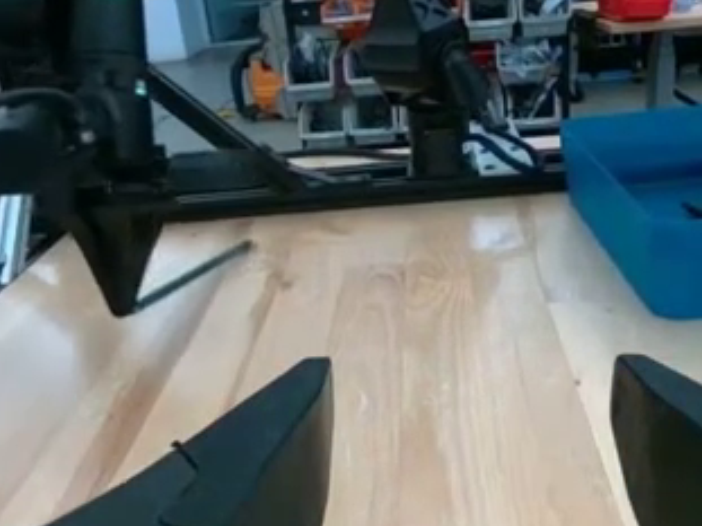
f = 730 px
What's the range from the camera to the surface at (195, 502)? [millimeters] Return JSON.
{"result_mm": 65}
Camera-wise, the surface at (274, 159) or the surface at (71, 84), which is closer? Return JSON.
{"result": "surface at (71, 84)"}
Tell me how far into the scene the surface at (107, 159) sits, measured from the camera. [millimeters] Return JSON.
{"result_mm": 418}
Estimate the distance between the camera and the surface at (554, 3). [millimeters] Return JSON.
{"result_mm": 2019}
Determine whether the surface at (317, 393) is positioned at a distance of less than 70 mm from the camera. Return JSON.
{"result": false}
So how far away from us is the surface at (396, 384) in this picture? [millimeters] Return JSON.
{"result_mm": 403}
